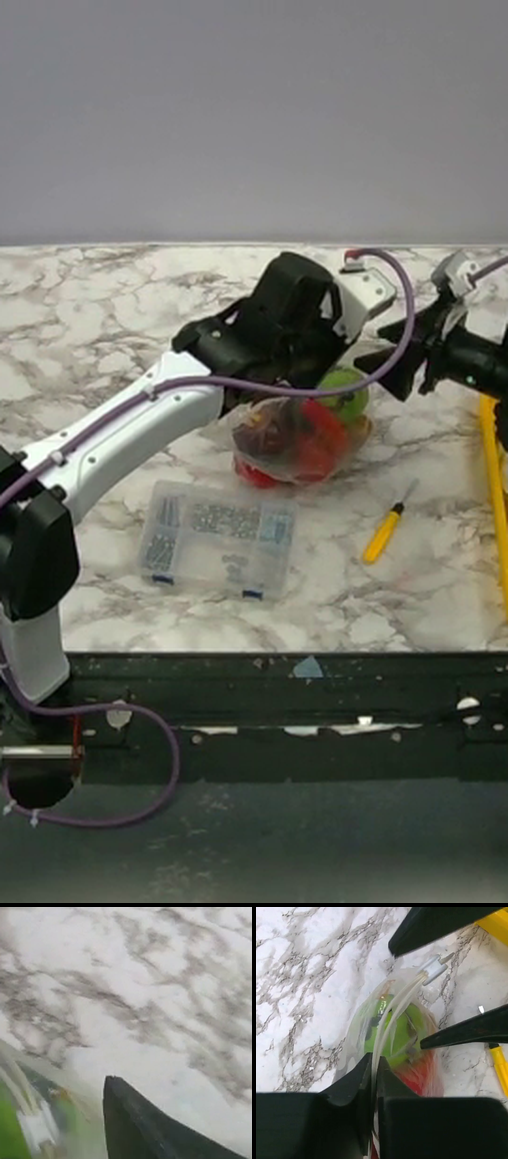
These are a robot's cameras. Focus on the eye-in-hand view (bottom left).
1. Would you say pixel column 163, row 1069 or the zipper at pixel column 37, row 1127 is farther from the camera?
pixel column 163, row 1069
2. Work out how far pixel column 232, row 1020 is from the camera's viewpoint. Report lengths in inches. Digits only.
17.4
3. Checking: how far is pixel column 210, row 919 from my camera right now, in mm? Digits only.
506
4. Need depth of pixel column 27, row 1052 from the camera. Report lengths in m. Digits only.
0.412
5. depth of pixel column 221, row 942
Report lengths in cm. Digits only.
49.1
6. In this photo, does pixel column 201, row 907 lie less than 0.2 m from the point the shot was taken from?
no
